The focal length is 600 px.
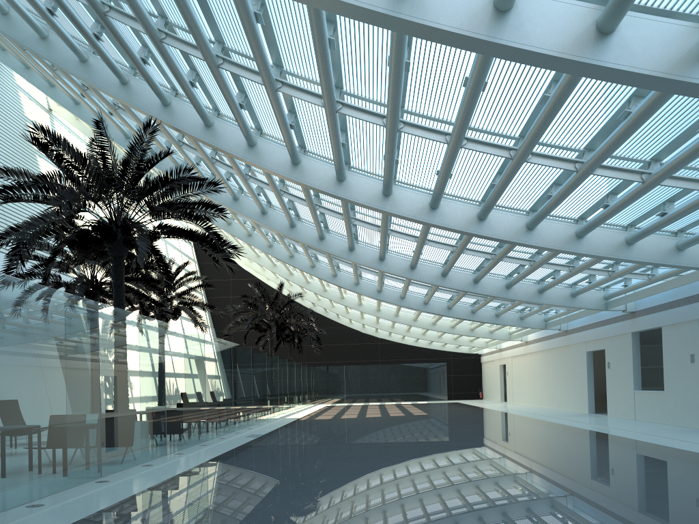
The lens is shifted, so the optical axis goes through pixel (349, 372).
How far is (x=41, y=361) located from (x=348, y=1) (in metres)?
5.39

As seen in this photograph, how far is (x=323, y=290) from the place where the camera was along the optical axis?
30.0 meters

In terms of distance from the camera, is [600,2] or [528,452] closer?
[600,2]

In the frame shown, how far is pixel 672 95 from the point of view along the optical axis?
623 centimetres

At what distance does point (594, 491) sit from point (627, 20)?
192 inches

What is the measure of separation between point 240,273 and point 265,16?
36175 millimetres

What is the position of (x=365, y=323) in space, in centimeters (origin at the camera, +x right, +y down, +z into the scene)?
(97, -300, 3599)

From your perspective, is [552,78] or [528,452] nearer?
[552,78]

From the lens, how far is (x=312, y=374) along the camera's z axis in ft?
135

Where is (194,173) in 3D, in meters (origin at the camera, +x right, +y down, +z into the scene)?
(-2.96, -3.79, 11.33)

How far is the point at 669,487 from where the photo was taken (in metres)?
7.11

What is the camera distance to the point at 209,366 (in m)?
15.0

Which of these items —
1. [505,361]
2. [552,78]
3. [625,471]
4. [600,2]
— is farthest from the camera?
[505,361]

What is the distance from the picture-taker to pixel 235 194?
1755cm

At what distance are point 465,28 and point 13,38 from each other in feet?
35.5

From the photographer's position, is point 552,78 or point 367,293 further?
point 367,293

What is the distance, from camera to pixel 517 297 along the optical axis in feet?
57.6

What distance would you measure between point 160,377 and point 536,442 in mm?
7853

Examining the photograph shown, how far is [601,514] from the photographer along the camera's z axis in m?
5.79

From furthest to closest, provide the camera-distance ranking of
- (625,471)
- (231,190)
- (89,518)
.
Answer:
(231,190) → (625,471) → (89,518)

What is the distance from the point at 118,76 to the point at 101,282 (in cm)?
783

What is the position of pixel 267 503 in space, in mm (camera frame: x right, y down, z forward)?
(-937, 1500, 6837)

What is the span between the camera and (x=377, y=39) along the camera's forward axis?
7.19 meters
